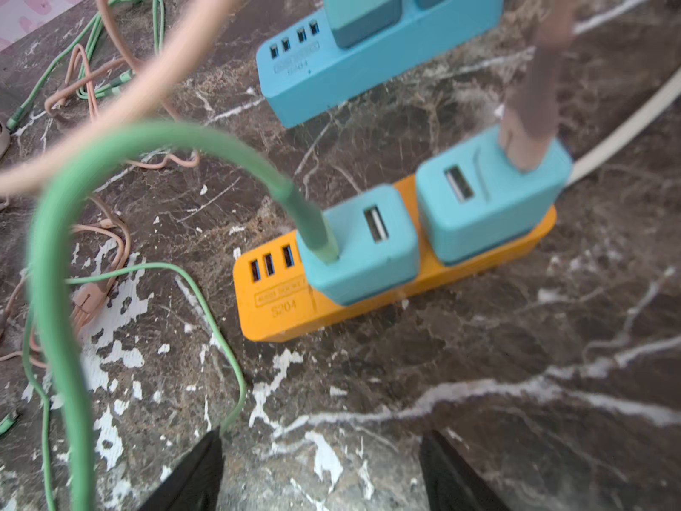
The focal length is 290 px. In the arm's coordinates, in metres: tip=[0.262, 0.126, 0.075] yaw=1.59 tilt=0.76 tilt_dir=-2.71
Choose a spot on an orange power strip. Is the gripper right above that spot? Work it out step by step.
Orange power strip: pixel (281, 309)
Spot straight below the gripper: (365, 381)
Gap right in the picture ≈ -0.037 m
Gap up in the picture ≈ 0.036 m
Picture right, in the arm's axes = (cos(yaw), sin(yaw)) = (cos(1.59), sin(1.59)) = (-0.019, 1.000)
Picture up, in the arm's axes = (-sin(yaw), cos(yaw)) = (-1.000, -0.019)
Move = gap right · picture right + gap up · picture up = -0.037 · (-0.019, 1.000) + 0.036 · (-1.000, -0.019) = (-0.035, -0.038) m
New position = tip + move = (0.262, 0.126) + (-0.035, -0.038) = (0.227, 0.088) m
Length of the move = √((-0.035)² + (-0.038)²) = 0.052 m
Lined up (within 0.02 m)? 0.052 ≥ 0.02, so no
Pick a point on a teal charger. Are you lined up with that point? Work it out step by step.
Teal charger: pixel (372, 226)
Spot straight below the gripper: (365, 381)
Gap right in the picture ≈ 0.020 m
Gap up in the picture ≈ 0.060 m
Picture right, in the arm's axes = (cos(yaw), sin(yaw)) = (cos(1.59), sin(1.59)) = (-0.019, 1.000)
Picture up, in the arm's axes = (-sin(yaw), cos(yaw)) = (-1.000, -0.019)
Move = gap right · picture right + gap up · picture up = 0.020 · (-0.019, 1.000) + 0.060 · (-1.000, -0.019) = (-0.060, 0.019) m
New position = tip + move = (0.262, 0.126) + (-0.060, 0.019) = (0.202, 0.145) m
Length of the move = √((-0.060)² + 0.019²) = 0.063 m
Lined up (within 0.02 m)? 0.063 ≥ 0.02, so no
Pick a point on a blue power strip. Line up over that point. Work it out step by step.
Blue power strip: pixel (310, 73)
Spot straight below the gripper: (365, 381)
Gap right in the picture ≈ -0.027 m
Gap up in the picture ≈ 0.178 m
Picture right, in the arm's axes = (cos(yaw), sin(yaw)) = (cos(1.59), sin(1.59)) = (-0.019, 1.000)
Picture up, in the arm's axes = (-sin(yaw), cos(yaw)) = (-1.000, -0.019)
Move = gap right · picture right + gap up · picture up = -0.027 · (-0.019, 1.000) + 0.178 · (-1.000, -0.019) = (-0.177, -0.030) m
New position = tip + move = (0.262, 0.126) + (-0.177, -0.030) = (0.085, 0.096) m
Length of the move = √((-0.177)² + (-0.030)²) = 0.180 m
Lined up before the move (within 0.02 m)? 0.180 ≥ 0.02, so no
